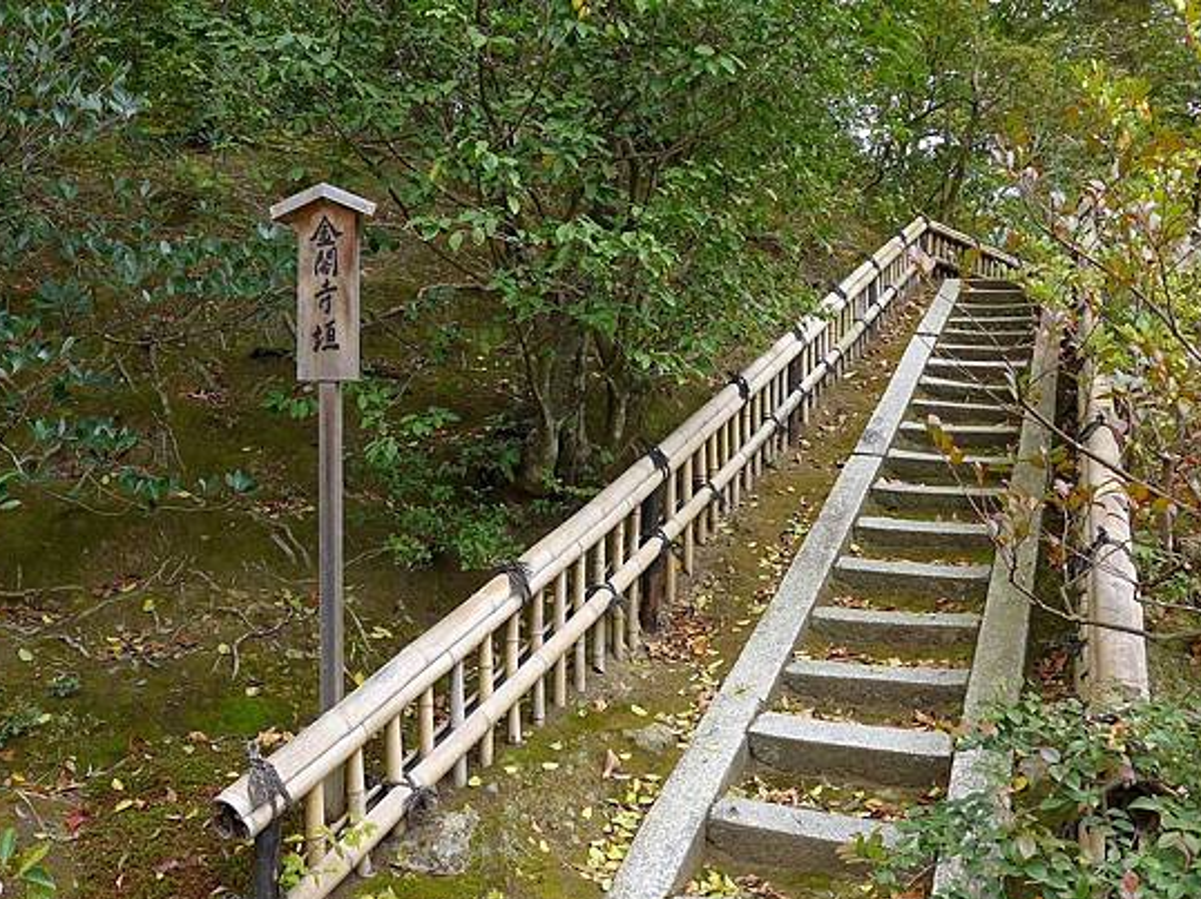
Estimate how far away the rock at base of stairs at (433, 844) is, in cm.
363.9
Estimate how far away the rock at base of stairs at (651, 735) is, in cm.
455.9
